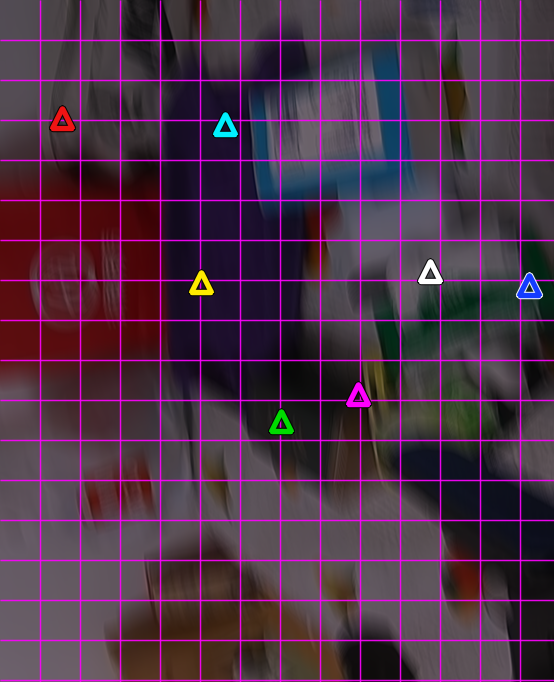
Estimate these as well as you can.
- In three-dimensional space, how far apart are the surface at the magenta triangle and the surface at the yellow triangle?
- 27.4 cm
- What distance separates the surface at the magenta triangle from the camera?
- 41.6 cm
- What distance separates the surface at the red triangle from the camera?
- 51.4 cm
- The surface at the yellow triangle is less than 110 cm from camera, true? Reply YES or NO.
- YES
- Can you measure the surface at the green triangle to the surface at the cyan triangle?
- 31.2 cm
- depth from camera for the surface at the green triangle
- 43.4 cm
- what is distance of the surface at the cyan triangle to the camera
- 50.4 cm
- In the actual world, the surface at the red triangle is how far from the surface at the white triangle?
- 45.7 cm
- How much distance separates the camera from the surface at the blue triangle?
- 27.7 cm
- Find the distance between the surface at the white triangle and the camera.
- 30.8 cm
